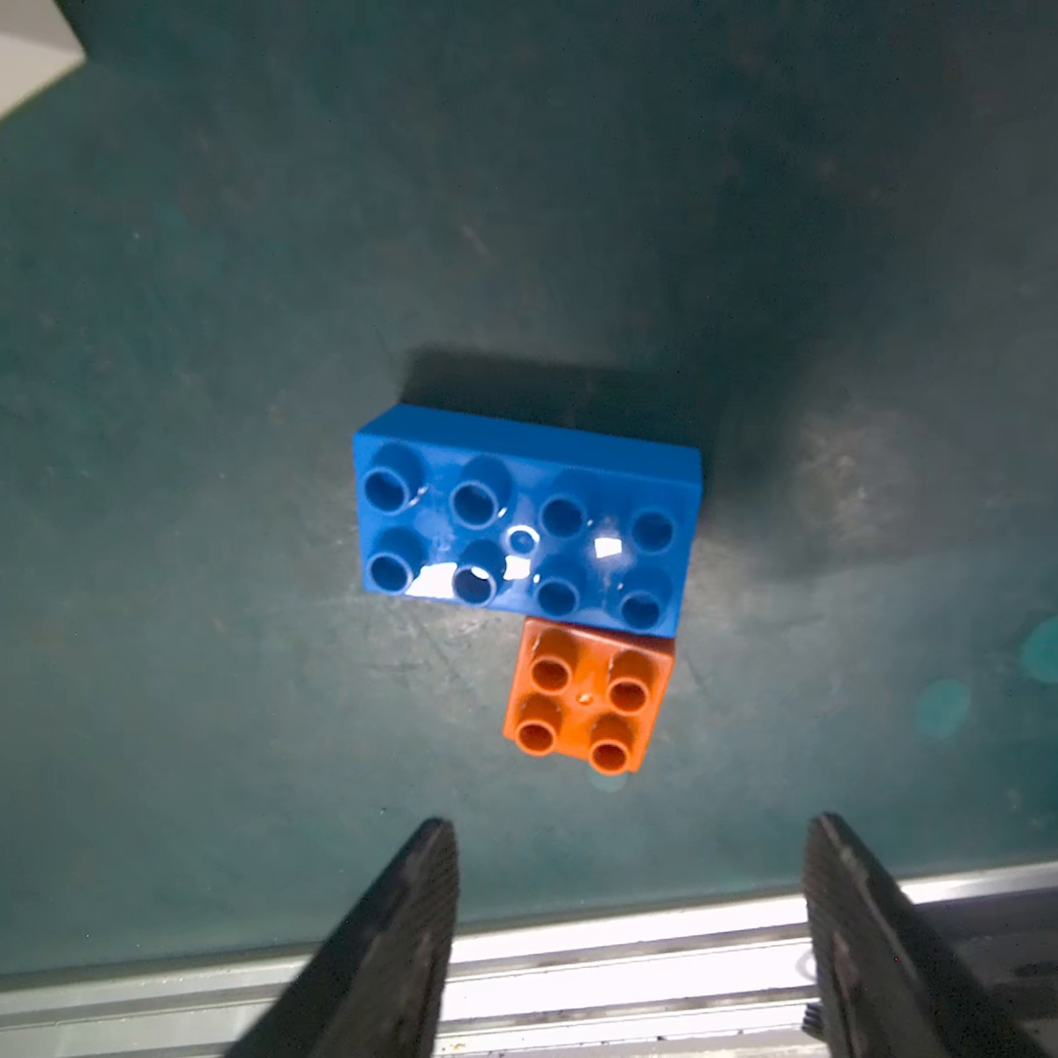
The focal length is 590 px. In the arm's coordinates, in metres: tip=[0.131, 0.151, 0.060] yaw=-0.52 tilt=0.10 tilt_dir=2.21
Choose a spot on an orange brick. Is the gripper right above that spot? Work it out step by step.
Orange brick: pixel (588, 697)
Where the gripper would land: (629, 708)
Gap right in the image: about -0.009 m
Gap up in the image: about 0.001 m
Image right, in the arm's axes = (cos(yaw), sin(yaw)) = (cos(-0.52), sin(-0.52)) = (0.868, -0.497)
Image up, in the arm's axes = (-sin(yaw), cos(yaw)) = (0.497, 0.868)
Move = gap right * image right + gap up * image up = -0.009 * (0.868, -0.497) + 0.001 * (0.497, 0.868) = (-0.007, 0.005) m
Target = tip + move = (0.131, 0.151) + (-0.007, 0.005) = (0.124, 0.156) m
Distance to move = sqrt((-0.007)^2 + 0.005^2) = 0.009 m
Lined up (within 0.02 m)? 0.009 < 0.02, so yes
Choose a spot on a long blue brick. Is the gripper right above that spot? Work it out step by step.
Long blue brick: pixel (526, 523)
Where the gripper would land: (629, 708)
Gap right in the image: about -0.020 m
Gap up in the image: about 0.039 m
Image right, in the arm's axes = (cos(yaw), sin(yaw)) = (cos(-0.52), sin(-0.52)) = (0.868, -0.497)
Image up, in the arm's axes = (-sin(yaw), cos(yaw)) = (0.497, 0.868)
Move = gap right * image right + gap up * image up = -0.020 * (0.868, -0.497) + 0.039 * (0.497, 0.868) = (0.002, 0.044) m
Target = tip + move = (0.131, 0.151) + (0.002, 0.044) = (0.133, 0.195) m
Distance to move = sqrt(0.002^2 + 0.044^2) = 0.044 m
Lined up (within 0.02 m)? 0.044 >= 0.02, so no
